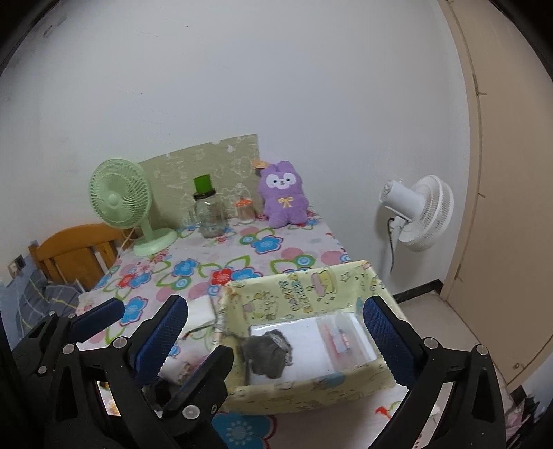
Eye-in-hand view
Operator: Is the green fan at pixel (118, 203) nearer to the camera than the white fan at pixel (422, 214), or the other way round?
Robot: the green fan
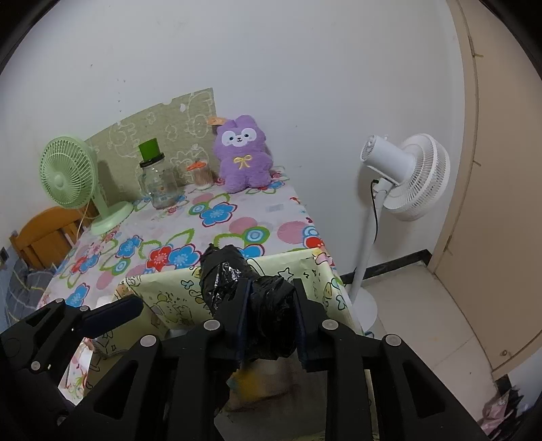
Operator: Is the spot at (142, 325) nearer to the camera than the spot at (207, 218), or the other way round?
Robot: the spot at (142, 325)
